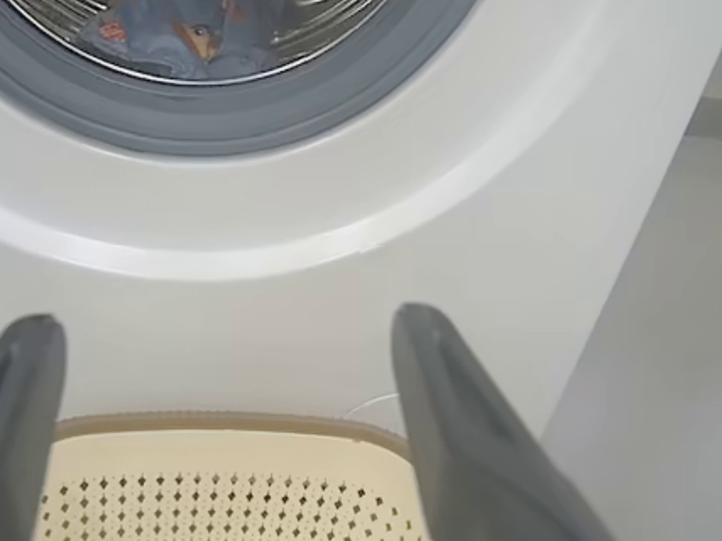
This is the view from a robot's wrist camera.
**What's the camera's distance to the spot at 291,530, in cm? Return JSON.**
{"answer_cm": 56.2}

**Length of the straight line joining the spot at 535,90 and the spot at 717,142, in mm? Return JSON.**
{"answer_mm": 958}

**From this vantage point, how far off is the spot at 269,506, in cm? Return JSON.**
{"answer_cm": 54.7}

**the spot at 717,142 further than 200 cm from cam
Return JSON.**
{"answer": false}

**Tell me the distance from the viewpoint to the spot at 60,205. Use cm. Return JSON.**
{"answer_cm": 46.1}

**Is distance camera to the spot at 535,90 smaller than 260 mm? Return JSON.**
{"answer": false}

